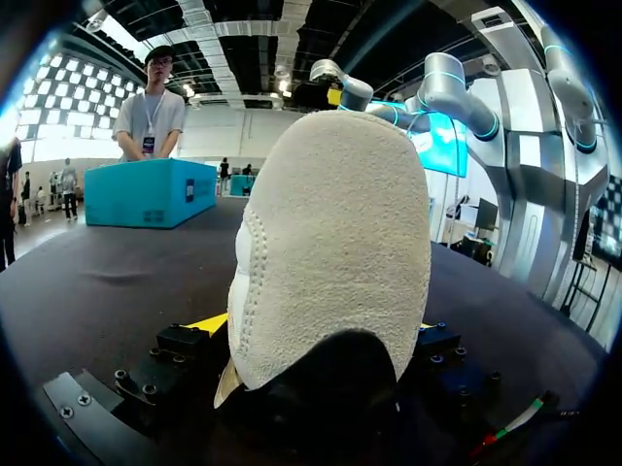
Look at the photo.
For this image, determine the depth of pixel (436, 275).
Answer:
10.7 inches.
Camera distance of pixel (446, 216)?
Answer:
102.7 inches.
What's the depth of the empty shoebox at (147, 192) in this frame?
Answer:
12.1 inches.
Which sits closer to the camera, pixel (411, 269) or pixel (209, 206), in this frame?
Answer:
Pixel (411, 269).
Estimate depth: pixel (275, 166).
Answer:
2.1 inches.
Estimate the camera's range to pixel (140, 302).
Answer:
5.1 inches.
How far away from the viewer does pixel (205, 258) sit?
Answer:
9.6 inches.
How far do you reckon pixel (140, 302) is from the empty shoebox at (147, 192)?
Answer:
11.4 inches.
